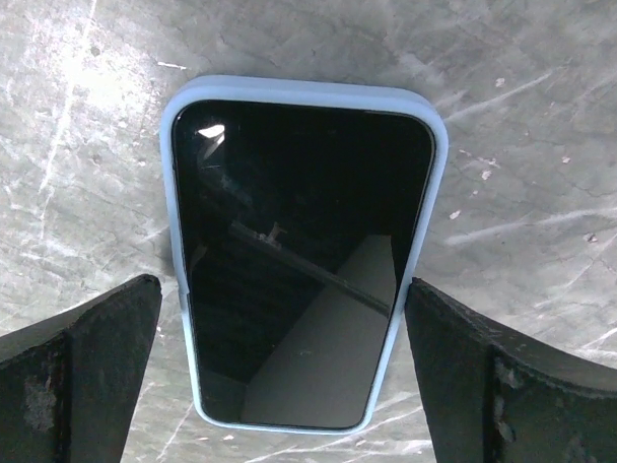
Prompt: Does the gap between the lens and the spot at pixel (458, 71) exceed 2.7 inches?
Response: Yes

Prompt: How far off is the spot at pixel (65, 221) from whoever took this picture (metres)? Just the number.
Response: 0.144

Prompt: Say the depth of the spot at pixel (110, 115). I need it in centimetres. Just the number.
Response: 12.2

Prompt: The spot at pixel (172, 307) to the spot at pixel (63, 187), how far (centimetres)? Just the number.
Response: 5.9

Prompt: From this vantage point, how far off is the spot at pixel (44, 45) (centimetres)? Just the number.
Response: 11.1

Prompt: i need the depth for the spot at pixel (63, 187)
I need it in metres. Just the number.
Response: 0.136

